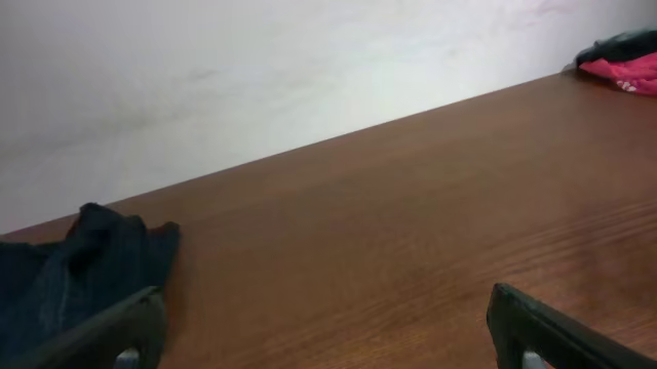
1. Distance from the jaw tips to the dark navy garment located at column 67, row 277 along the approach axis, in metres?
0.14
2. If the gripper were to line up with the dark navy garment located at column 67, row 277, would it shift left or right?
left
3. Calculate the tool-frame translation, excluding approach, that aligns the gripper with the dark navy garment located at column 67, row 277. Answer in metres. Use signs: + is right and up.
-0.21, -0.11
